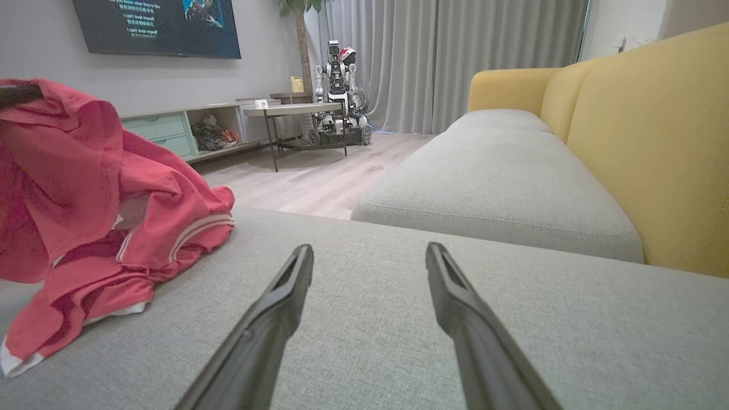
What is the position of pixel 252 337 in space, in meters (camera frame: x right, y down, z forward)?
(-0.028, 0.027, 0.069)

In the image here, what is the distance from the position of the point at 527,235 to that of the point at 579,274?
0.22 meters

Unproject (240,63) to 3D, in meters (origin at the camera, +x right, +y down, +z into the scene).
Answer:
(-1.212, -1.602, 2.700)

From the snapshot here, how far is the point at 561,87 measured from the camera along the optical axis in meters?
1.53

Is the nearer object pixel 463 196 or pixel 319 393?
pixel 319 393

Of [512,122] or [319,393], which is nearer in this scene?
[319,393]

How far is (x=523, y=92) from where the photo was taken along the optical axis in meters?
2.29

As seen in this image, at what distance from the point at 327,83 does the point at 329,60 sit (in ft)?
0.71

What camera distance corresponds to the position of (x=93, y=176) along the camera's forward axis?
28.0 centimetres

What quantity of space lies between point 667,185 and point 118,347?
77.0 cm

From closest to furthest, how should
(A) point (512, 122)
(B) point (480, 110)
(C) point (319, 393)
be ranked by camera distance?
1. (C) point (319, 393)
2. (A) point (512, 122)
3. (B) point (480, 110)

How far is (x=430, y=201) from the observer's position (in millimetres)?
580

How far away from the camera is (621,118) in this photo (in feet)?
2.27

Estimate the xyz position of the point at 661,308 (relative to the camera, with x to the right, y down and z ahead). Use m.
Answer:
(0.258, 0.070, 0.234)

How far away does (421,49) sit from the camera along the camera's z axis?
3306mm

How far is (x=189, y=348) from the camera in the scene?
0.732 feet

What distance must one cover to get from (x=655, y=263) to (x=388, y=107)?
3.70m

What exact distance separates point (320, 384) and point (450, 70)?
12.426ft

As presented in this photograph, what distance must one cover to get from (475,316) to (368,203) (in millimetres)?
559

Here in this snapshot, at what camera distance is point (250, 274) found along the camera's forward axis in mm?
312

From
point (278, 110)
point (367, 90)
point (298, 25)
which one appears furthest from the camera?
point (367, 90)

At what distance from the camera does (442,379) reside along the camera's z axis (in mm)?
186

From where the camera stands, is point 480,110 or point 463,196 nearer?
point 463,196
